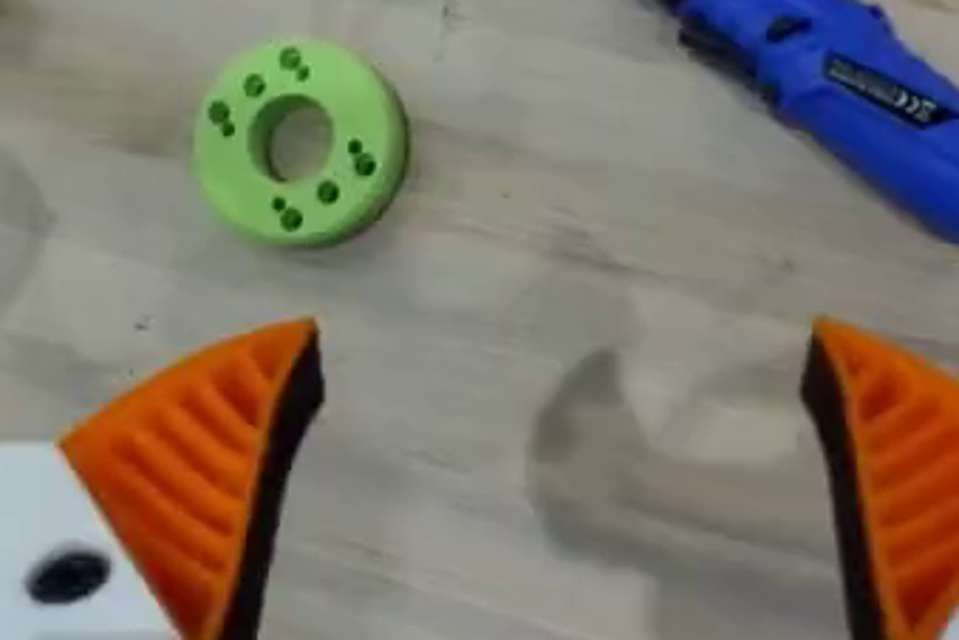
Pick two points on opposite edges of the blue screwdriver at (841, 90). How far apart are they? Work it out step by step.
Actual span: about 5.0 cm
Opposite edges: (810, 133), (891, 24)
Apparent span = sqrt((891 - 810)^2 + (133 - 24)^2) = 136 px
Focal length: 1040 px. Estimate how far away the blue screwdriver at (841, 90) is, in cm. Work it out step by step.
Distance from the camera = focal length * actual span / apparent span = 1040 * 5.0 / 136 = 38.2 cm
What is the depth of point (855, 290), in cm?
40.3
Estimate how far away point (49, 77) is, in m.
0.47
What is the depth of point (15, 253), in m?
0.46
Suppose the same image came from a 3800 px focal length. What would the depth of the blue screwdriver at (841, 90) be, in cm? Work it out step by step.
Distance from the camera = focal length * actual span / apparent span = 3800 * 5.0 / 136 = 139.7 cm
